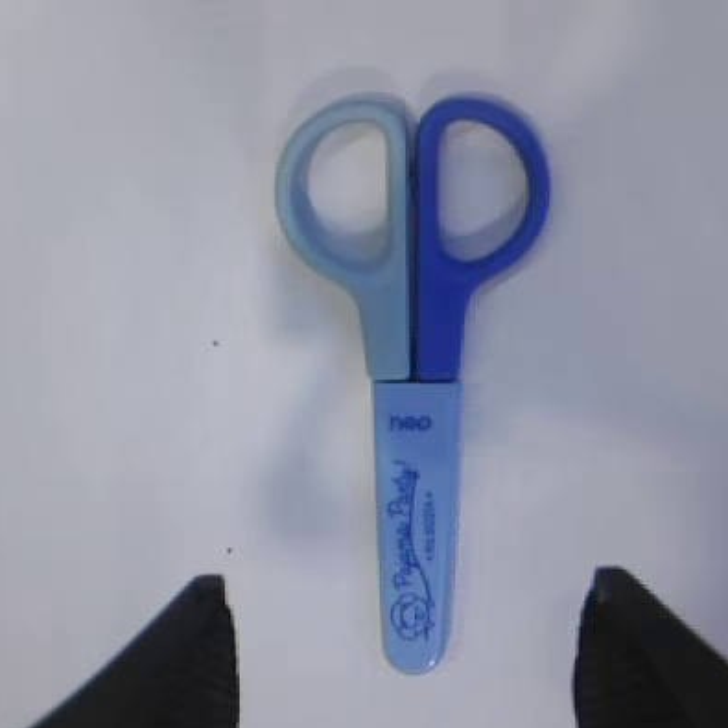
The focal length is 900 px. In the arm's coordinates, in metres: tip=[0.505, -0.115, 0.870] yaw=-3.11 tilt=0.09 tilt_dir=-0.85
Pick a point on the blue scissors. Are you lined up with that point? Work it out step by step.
Blue scissors: pixel (411, 293)
Going straight down, the gripper lands at: (413, 407)
Error right in the image ≈ -0.001 m
Error up in the image ≈ 0.022 m
Image right, in the arm's axes = (cos(yaw), sin(yaw)) = (cos(-3.11), sin(-3.11)) = (-1.000, -0.032)
Image up, in the arm's axes = (-sin(yaw), cos(yaw)) = (0.032, -1.000)
Move = error right × image right + error up × image up = -0.001 × (-1.000, -0.032) + 0.022 × (0.032, -1.000) = (0.002, -0.022) m
Target = tip + move = (0.505, -0.115) + (0.002, -0.022) = (0.507, -0.137) m
Distance to move = √(0.002² + (-0.022)²) = 0.022 m
Lined up (within 0.02 m)? 0.022 ≥ 0.02, so no
